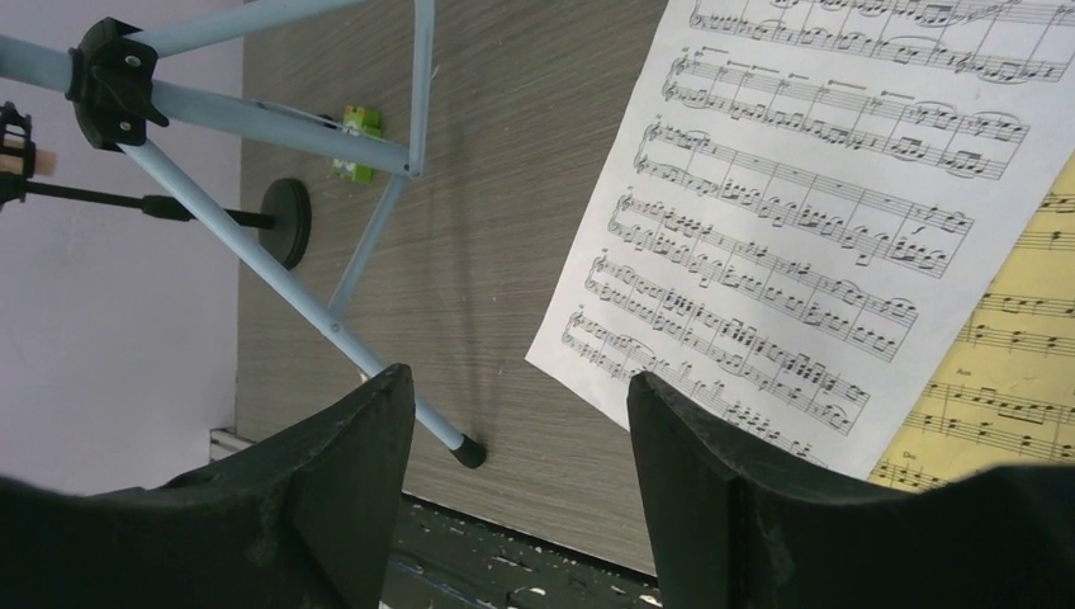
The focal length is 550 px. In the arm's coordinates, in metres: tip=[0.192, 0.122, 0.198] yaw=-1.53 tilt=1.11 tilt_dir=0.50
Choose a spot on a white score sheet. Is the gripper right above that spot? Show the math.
White score sheet: at (811, 229)
Where the gripper would land: (761, 361)
Gap right in the picture ~ 0.028 m
Gap up in the picture ~ 0.066 m
Picture right, in the arm's axes = (cos(yaw), sin(yaw)) = (cos(-1.53), sin(-1.53)) = (0.041, -0.999)
Picture up, in the arm's axes = (-sin(yaw), cos(yaw)) = (0.999, 0.041)
Move = gap right * picture right + gap up * picture up = 0.028 * (0.041, -0.999) + 0.066 * (0.999, 0.041) = (0.067, -0.025) m
Target = tip + move = (0.192, 0.122) + (0.067, -0.025) = (0.259, 0.097) m
Distance to move = sqrt(0.067**2 + (-0.025)**2) = 0.072 m
Lined up (within 0.02 m)? 0.072 >= 0.02, so no
